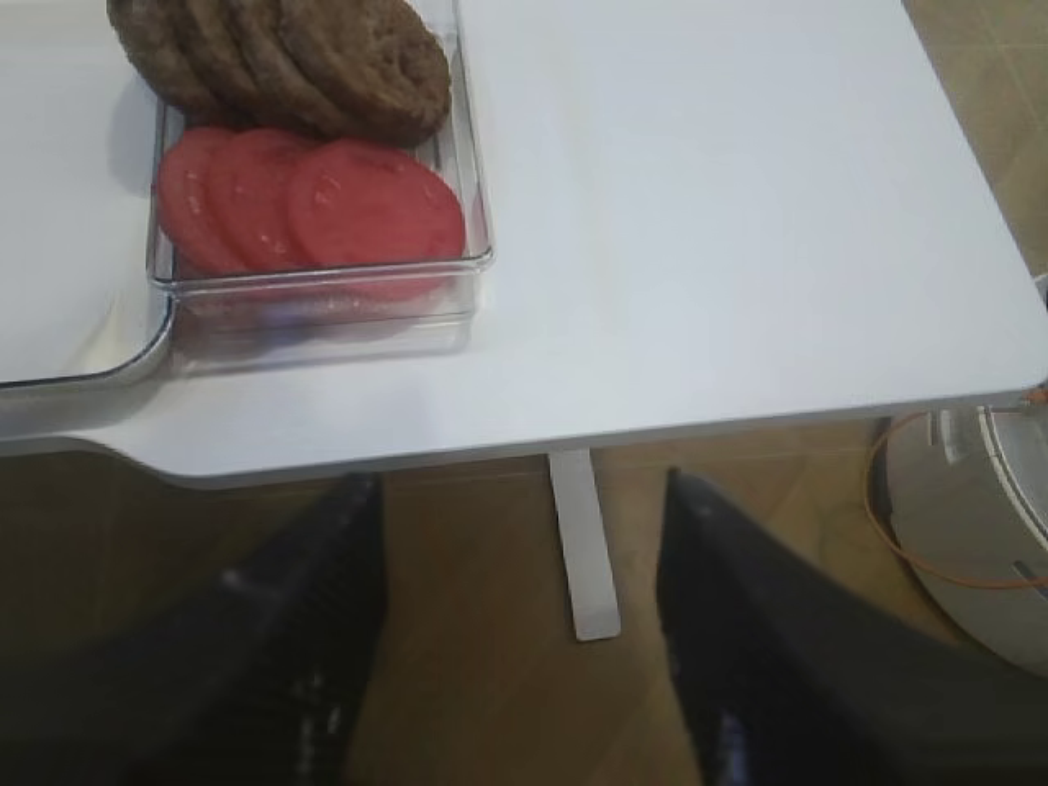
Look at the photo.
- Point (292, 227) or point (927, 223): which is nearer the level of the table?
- Point (927, 223)
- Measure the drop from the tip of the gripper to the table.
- 0.197 metres
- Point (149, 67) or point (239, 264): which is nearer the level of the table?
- Point (239, 264)
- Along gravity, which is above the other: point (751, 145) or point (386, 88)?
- Point (386, 88)
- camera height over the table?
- 0.319 metres
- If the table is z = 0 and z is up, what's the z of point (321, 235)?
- 0.040 metres
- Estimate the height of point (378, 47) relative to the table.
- 0.040 metres
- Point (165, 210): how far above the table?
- 0.057 metres
